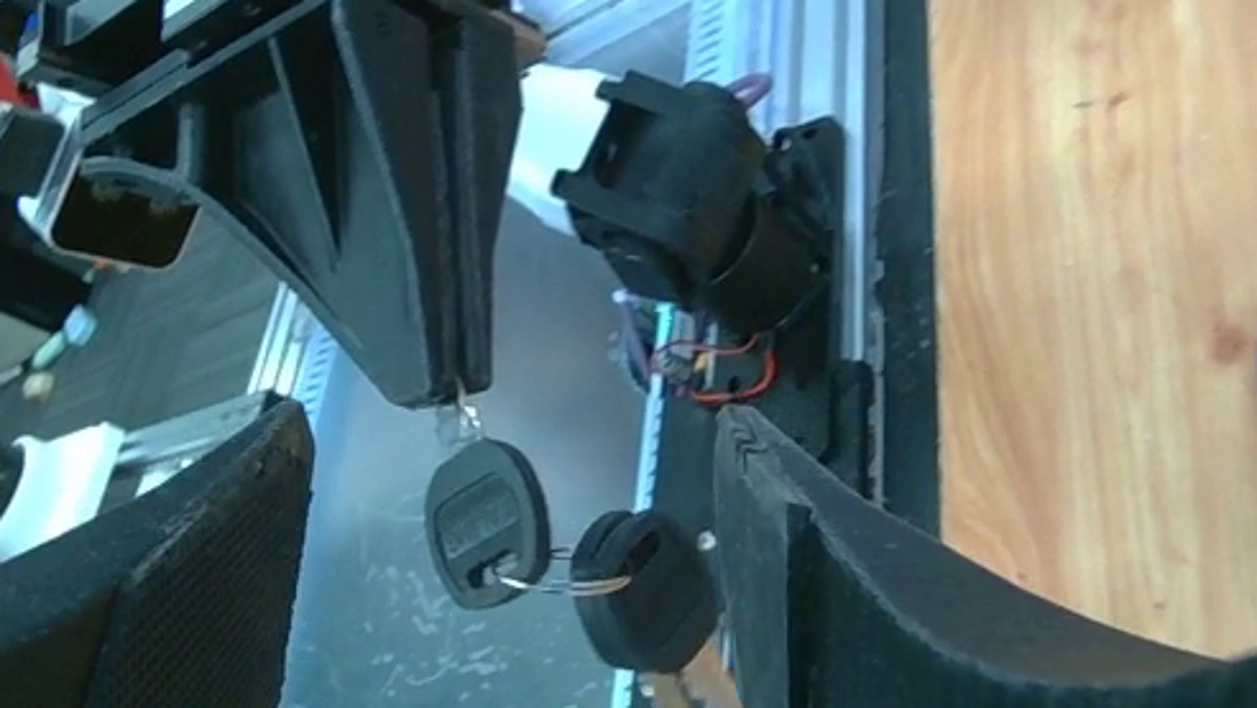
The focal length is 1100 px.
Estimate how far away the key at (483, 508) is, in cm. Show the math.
Physical size ~ 2.8 cm
Endpoints: (471, 444), (503, 604)
Size in pixels = sqrt((503 - 471)**2 + (604 - 444)**2) = 163 px
Distance = focal length * physical size / size in pixels = 1100 * 2.8 / 163 = 18.9 cm
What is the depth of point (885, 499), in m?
0.49
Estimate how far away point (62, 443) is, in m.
1.04
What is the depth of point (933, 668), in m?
0.06
